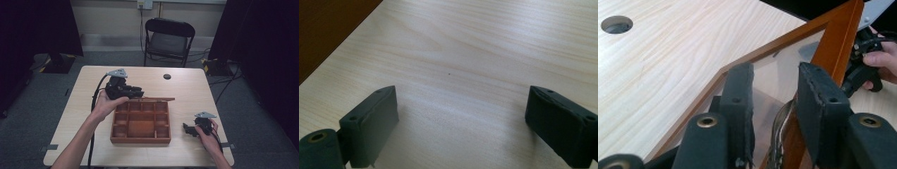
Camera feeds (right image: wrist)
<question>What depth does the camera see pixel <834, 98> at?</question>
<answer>approx. 7.7 cm</answer>
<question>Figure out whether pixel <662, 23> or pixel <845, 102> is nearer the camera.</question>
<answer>pixel <845, 102></answer>
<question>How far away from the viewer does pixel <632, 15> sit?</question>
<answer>approx. 43.9 cm</answer>
